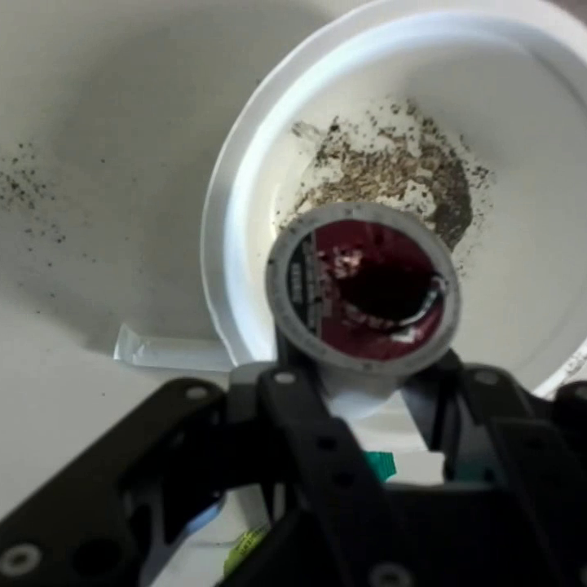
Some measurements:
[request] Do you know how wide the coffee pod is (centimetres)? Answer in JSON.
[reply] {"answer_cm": 4.7}
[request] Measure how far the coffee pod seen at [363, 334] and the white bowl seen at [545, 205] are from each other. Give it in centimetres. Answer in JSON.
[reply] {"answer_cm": 13.3}
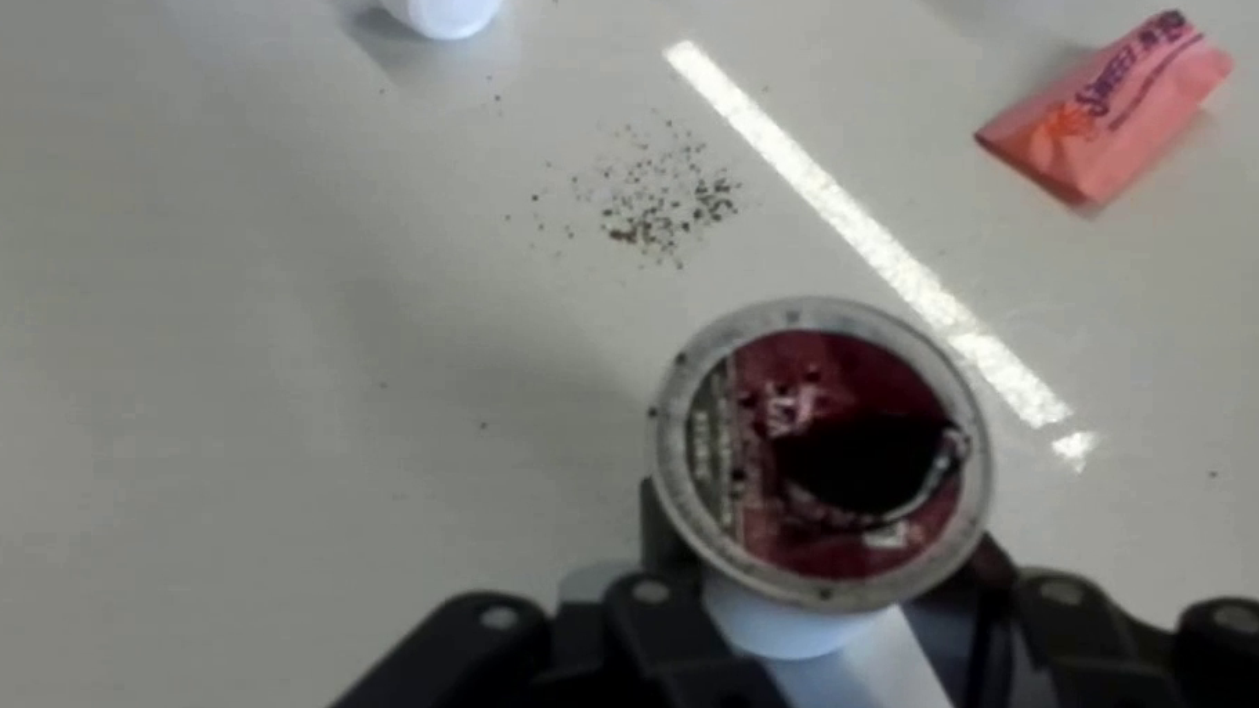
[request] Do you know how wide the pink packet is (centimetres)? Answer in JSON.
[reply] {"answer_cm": 2.9}
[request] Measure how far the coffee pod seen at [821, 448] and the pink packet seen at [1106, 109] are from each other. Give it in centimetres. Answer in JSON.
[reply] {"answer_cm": 13.2}
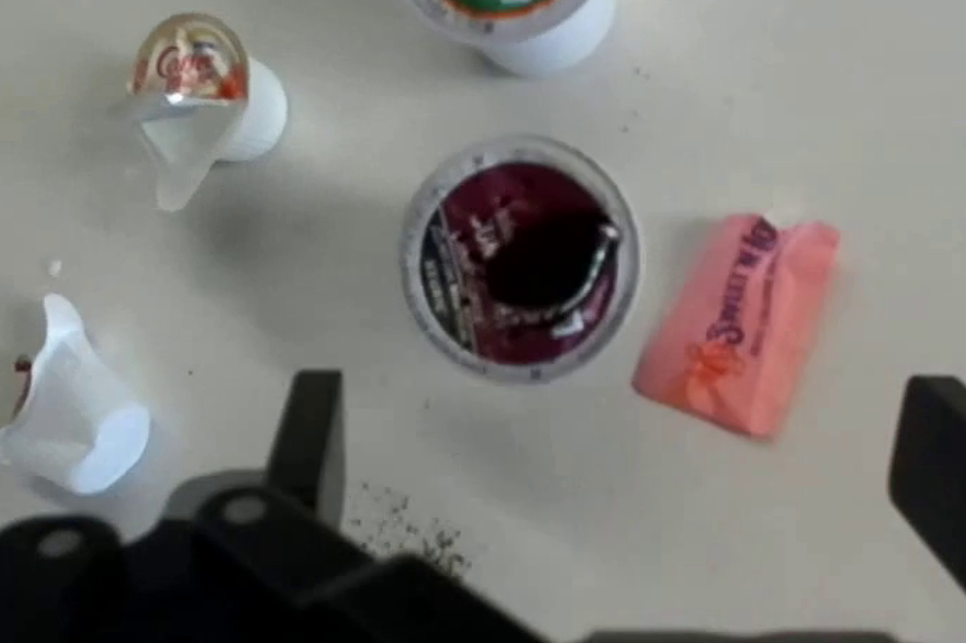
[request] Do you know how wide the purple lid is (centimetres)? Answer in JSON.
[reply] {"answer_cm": 4.8}
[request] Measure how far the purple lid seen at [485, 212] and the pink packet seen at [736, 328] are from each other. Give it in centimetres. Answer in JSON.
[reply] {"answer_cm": 6.5}
